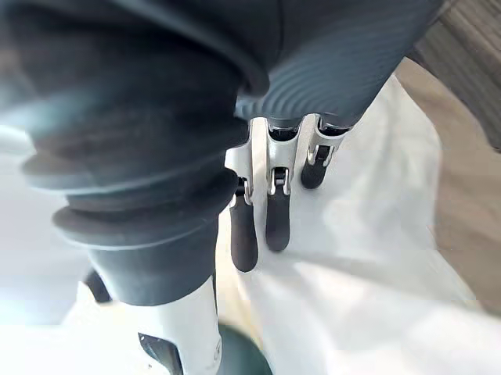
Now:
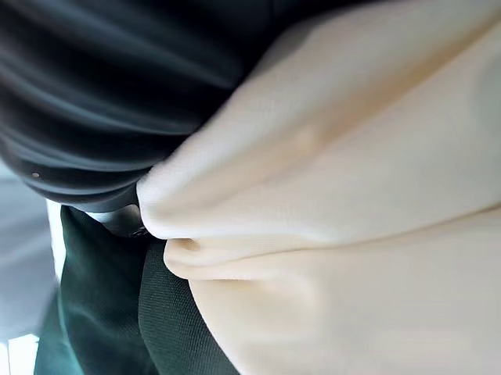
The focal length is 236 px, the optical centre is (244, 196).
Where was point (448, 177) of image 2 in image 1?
out of view
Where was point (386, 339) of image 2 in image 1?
out of view
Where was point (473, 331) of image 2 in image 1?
out of view
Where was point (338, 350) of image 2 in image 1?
out of view
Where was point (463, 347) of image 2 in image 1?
out of view
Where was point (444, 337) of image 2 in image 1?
out of view
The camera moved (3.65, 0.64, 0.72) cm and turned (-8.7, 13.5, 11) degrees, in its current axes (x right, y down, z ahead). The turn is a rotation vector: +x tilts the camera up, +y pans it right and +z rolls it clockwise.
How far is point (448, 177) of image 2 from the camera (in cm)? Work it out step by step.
Same point in image 1: out of view, so can't triangulate
Estimated depth: about 6.2 cm
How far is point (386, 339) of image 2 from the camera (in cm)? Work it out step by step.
Same point in image 1: out of view, so can't triangulate
Estimated depth: about 8.0 cm
